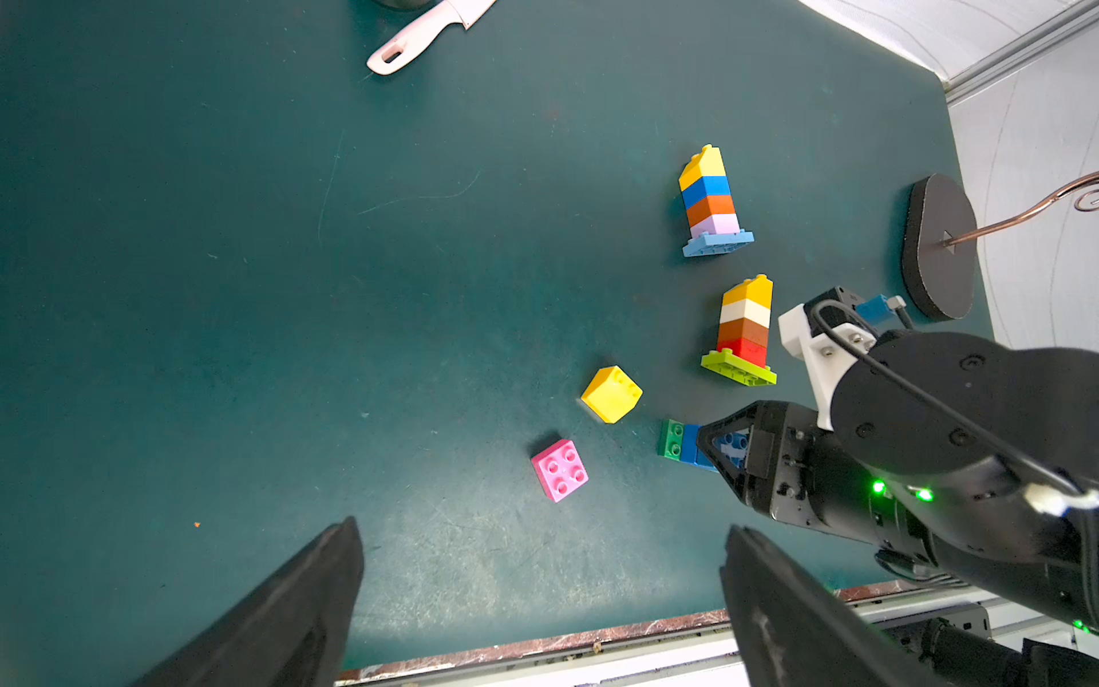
Hey, can you tell me if the yellow brick near x=611, y=394 is wider than 2 inches? (Y/N) N
What displacement of the yellow brick near x=611, y=394, in camera-frame left/right, up/down and forward/back, would make it coincide with the pink brick near x=558, y=469? Use inches. left: 1.7; down: 1.9; back: 0.8
